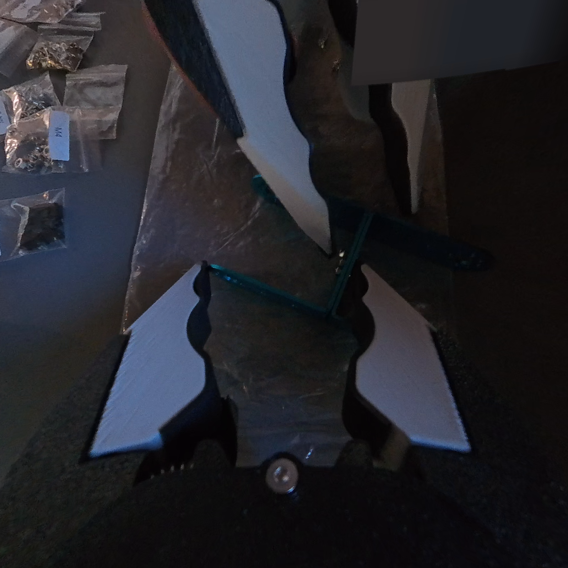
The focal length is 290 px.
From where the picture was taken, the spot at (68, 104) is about 194 mm away.
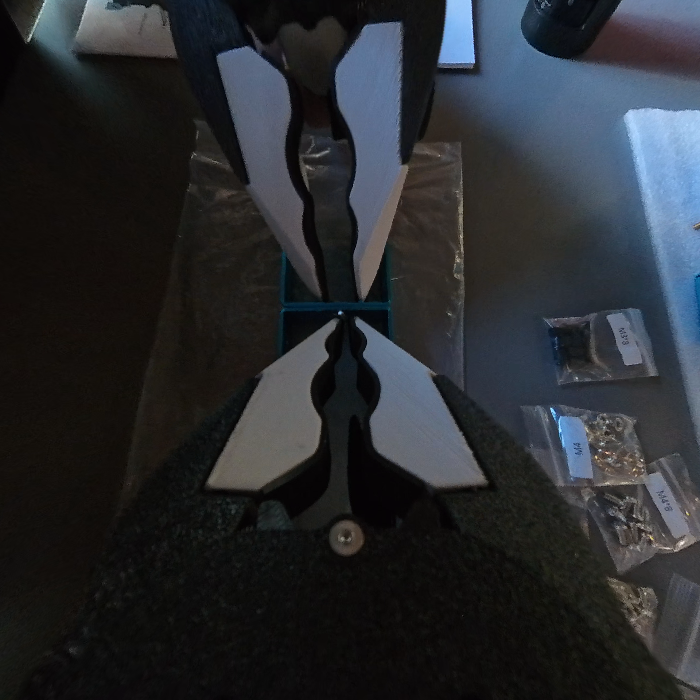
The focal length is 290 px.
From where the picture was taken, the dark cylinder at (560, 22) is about 202 mm away.
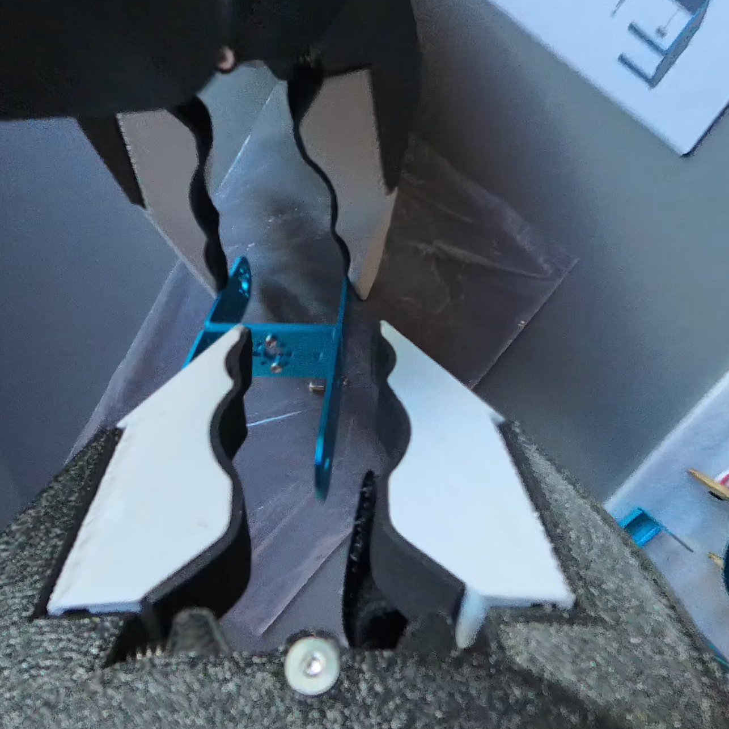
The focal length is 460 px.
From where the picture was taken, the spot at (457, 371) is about 269 mm away.
